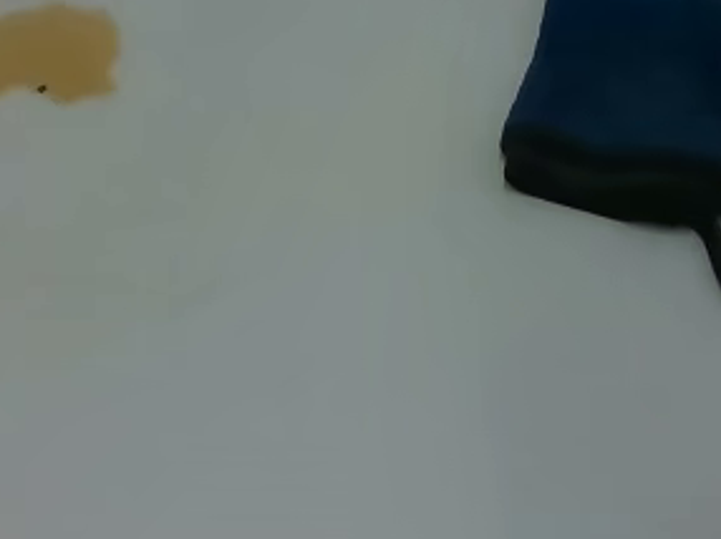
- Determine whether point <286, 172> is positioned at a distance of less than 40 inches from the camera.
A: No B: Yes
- B
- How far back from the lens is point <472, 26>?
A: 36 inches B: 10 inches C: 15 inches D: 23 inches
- D
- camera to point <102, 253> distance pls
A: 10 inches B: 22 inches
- B
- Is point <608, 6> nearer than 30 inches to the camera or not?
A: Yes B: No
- A
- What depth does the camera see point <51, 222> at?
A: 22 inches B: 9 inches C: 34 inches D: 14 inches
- A
